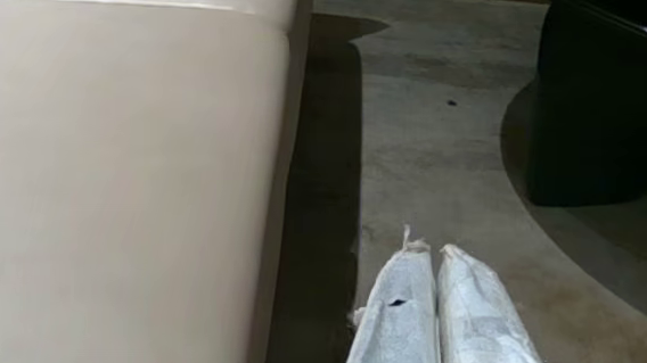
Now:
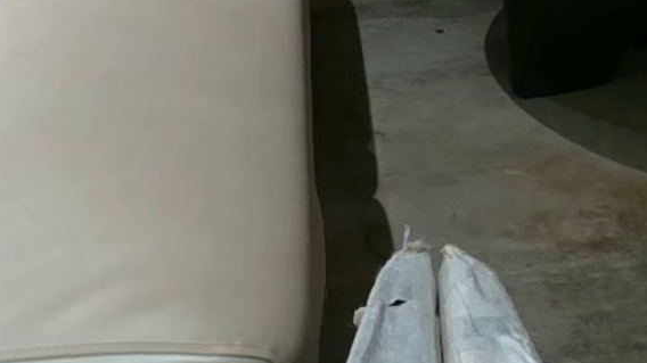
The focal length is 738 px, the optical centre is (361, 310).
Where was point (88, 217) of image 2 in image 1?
out of view
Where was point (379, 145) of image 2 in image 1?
[364, 244]
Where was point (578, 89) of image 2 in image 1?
[600, 204]
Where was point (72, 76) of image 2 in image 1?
out of view
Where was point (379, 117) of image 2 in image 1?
[370, 206]
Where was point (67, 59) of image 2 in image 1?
out of view
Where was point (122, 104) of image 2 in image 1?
out of view
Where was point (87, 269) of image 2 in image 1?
out of view
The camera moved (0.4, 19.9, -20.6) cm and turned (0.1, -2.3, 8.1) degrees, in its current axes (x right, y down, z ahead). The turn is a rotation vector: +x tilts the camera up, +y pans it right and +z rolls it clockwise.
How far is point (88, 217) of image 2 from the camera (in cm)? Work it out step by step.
In image 1: out of view, so can't triangulate
Depth by eye ≈ 51.3 cm
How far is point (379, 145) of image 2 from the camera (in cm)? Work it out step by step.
In image 1: (364, 244)
Lens distortion: small
Corrected for the turn = (364, 244) rotated by (-0.1, 2.3, -8.1) degrees = (384, 243)
Disparity in y = 243 - 145 = 98 px
Pixels from centre = 243 - 310 = -67 px
Depth = (focal length * move down - pixels from centre * move ahead) / disparity = (738 * 19.9 - (-67) * (-20.6)) / 98 = (14686.2 - 1380.2) / 98 = 13306 / 98 = 135.8 cm
